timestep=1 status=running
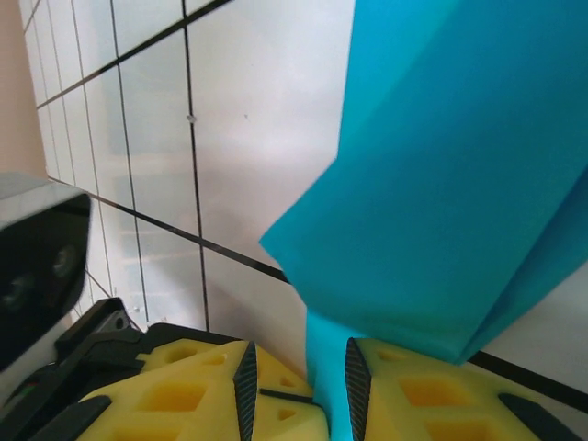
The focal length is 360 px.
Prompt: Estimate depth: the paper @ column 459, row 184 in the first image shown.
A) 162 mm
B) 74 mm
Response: B

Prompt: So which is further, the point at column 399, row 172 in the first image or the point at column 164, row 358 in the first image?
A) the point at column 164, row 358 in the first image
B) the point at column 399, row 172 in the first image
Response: A

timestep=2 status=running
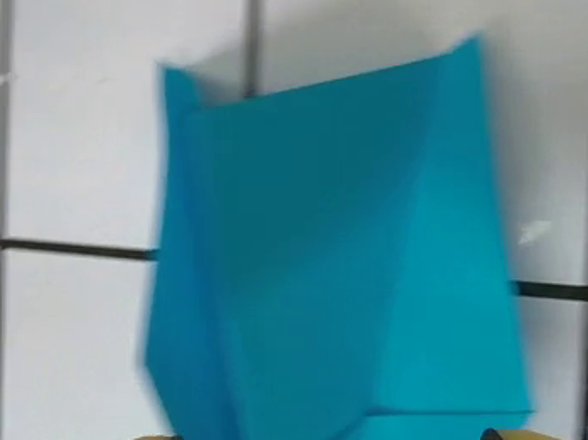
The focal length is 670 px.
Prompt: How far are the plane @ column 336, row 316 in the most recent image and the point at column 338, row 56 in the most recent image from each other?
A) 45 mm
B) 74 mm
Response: B

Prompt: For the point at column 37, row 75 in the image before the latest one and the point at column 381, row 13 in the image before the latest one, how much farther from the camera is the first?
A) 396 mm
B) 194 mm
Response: A

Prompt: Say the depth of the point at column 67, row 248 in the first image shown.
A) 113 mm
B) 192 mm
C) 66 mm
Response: A

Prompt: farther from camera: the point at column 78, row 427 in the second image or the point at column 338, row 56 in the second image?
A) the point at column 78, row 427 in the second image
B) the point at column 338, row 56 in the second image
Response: A

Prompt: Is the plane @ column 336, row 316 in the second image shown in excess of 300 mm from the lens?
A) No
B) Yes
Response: A

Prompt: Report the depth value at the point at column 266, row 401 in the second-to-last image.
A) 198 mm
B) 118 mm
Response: B

